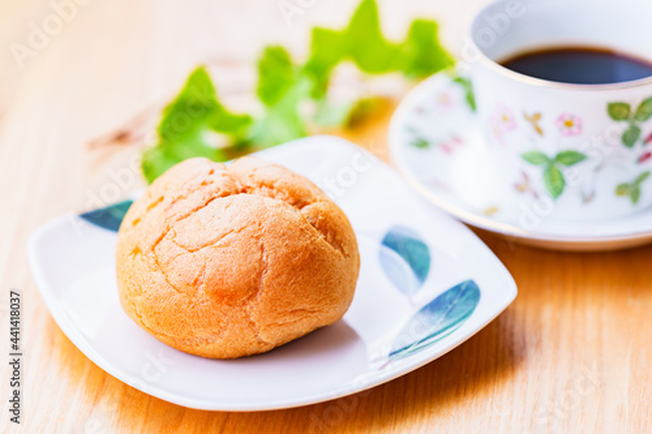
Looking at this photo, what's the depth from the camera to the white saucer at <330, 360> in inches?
Along the camera's viewing axis, the white saucer at <330, 360> is 15.4 inches out.
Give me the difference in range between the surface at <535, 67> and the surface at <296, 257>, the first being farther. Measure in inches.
Measured from the camera, the surface at <535, 67> sits behind the surface at <296, 257> by 3.7 inches.
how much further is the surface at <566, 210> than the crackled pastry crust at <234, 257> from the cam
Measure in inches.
Along the viewing axis, the surface at <566, 210> lies beyond the crackled pastry crust at <234, 257> by 2.8 inches.
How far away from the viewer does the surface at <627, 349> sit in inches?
The surface at <627, 349> appears at a camera distance of 16.0 inches.
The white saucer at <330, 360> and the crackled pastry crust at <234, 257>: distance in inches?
Measured point to point, the white saucer at <330, 360> and the crackled pastry crust at <234, 257> are 1.9 inches apart.
